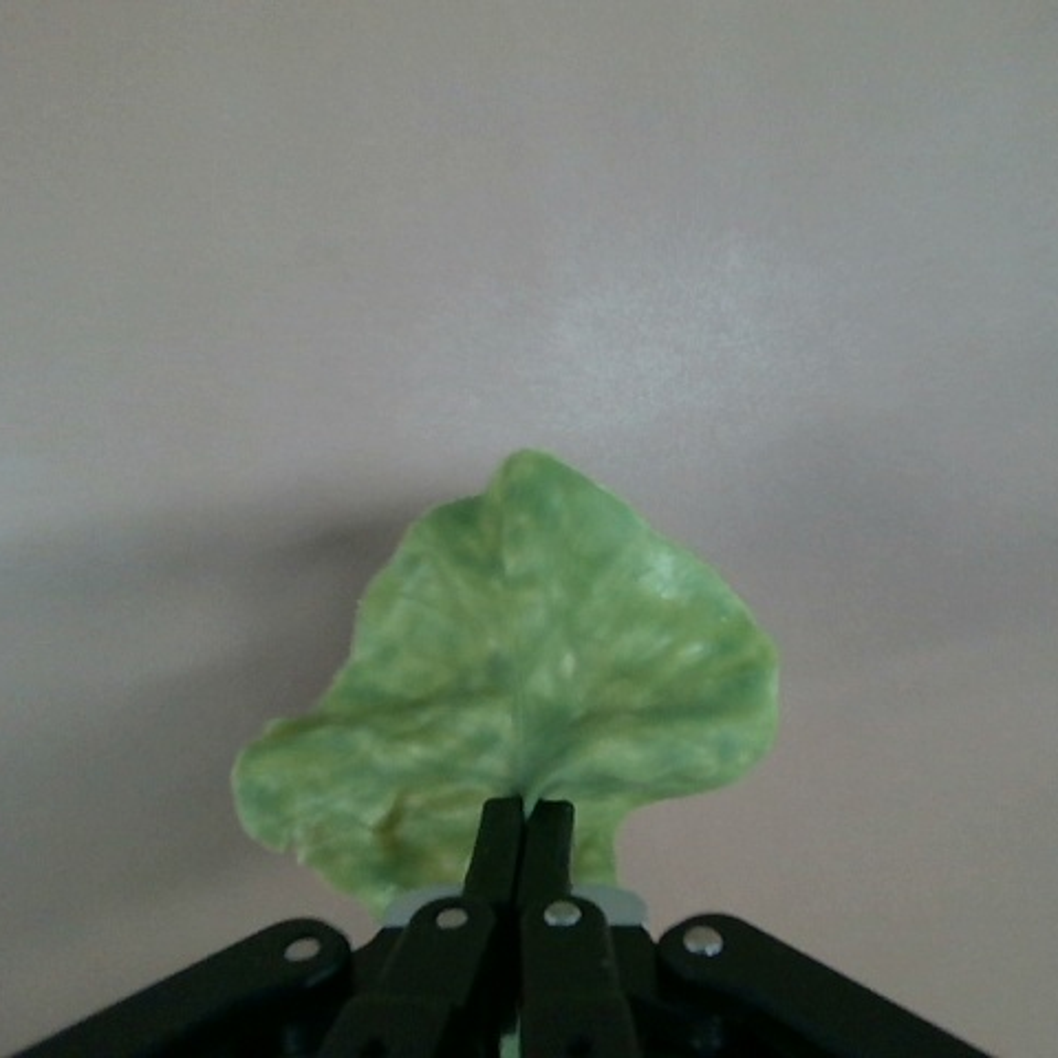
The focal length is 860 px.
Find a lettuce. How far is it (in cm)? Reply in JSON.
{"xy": [547, 651], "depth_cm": 17.1}
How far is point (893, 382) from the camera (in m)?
0.35
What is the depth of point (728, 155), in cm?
33.4
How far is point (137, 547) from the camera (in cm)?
32.4
